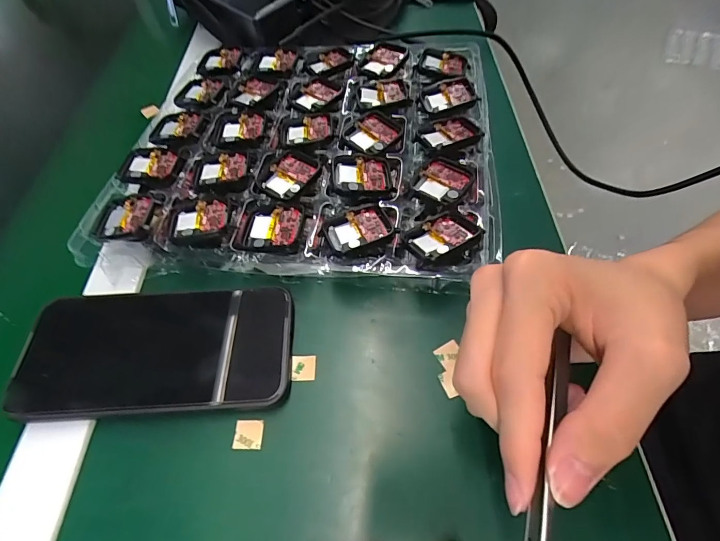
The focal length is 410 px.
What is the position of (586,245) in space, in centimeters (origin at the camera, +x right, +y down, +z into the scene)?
(62.3, -6.7, 112.2)

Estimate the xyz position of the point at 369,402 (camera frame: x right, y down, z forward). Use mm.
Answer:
(5, 76, 234)

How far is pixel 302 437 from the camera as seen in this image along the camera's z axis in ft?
0.745

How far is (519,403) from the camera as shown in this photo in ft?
0.522

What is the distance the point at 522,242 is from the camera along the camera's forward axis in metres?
0.316

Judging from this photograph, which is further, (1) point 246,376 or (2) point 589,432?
(1) point 246,376

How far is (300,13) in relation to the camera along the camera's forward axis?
1.481ft

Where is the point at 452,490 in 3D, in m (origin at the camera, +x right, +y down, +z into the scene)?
(0.047, 0.112, 0.208)

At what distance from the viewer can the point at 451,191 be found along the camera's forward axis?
28.1 centimetres

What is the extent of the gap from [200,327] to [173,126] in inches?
7.86

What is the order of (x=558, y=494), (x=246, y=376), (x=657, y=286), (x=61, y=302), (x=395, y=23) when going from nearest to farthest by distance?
(x=558, y=494)
(x=657, y=286)
(x=246, y=376)
(x=61, y=302)
(x=395, y=23)

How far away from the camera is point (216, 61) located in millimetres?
405

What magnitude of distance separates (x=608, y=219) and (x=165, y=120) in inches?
46.98

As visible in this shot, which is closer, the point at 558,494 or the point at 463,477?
the point at 558,494

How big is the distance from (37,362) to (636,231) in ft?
4.382

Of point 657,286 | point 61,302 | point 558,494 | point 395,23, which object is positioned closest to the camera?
point 558,494

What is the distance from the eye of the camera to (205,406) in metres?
0.227

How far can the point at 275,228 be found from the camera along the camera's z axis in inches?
10.88

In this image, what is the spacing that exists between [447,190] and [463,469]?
6.85 inches

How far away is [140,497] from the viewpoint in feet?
0.714

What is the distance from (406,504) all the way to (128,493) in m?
0.148

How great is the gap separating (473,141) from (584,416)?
212 mm

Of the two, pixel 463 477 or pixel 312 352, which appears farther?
pixel 312 352
